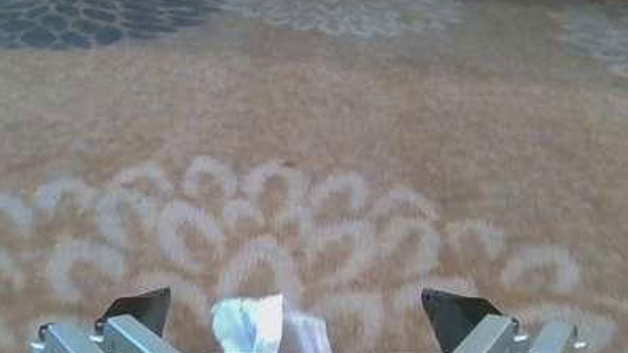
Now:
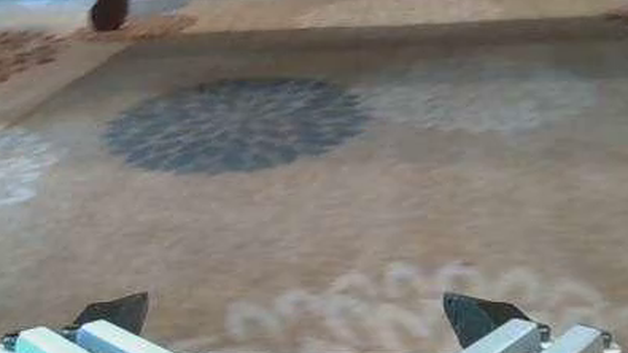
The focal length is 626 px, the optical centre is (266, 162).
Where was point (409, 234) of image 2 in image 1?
[228, 128]
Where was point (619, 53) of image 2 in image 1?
out of view
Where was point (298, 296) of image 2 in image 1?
[68, 187]
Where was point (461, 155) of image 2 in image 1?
[310, 54]
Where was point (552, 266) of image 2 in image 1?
[386, 173]
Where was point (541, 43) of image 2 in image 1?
out of view
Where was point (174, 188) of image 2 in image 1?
out of view
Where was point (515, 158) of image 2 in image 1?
[368, 63]
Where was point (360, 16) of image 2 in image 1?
out of view
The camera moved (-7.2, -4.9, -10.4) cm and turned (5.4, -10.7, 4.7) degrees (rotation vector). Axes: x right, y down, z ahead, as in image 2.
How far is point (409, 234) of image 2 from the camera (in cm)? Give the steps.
In image 1: (228, 128)
Lens distortion: small
Corrected for the turn = (228, 128) rotated by (-5.4, 10.7, -4.7) degrees = (345, 186)
Shift in x = 345 - 409 = -64 px
Pixels from centre = 345 - 266 = 79 px
Depth = (focal length * move right - pixels from centre * move ahead) / shift = (626 * (-7.2) - 79 * (-10.4)) / (-64) = (-4507.2 - (-821.6)) / (-64) = -3685.6 / (-64) = 57.6 cm
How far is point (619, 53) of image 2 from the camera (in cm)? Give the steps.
In image 1: out of view, so can't triangulate
Estimated depth ≈ 99.6 cm
